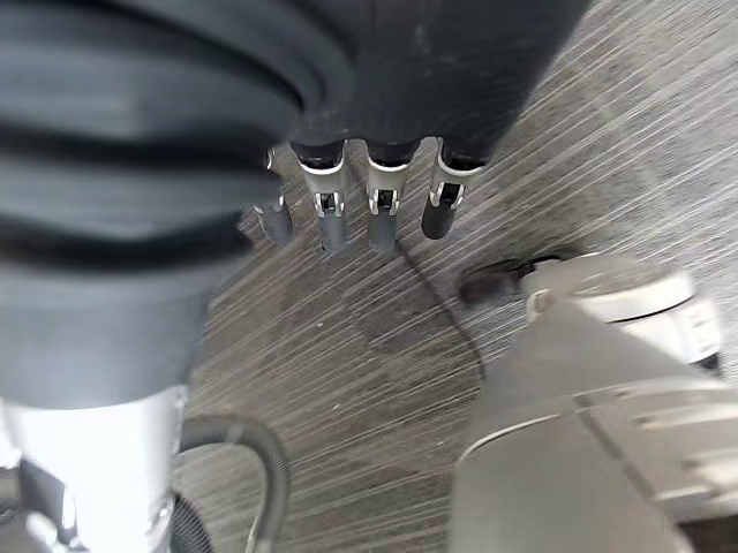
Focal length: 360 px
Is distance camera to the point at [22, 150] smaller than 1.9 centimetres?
No
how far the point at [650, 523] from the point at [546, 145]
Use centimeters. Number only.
55.4
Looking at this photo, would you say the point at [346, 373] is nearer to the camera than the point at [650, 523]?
No
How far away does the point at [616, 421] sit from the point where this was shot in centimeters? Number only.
15.6
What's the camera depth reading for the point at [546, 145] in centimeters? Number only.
53.9
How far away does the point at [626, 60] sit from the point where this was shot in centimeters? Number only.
49.0
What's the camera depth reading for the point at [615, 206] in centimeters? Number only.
52.8
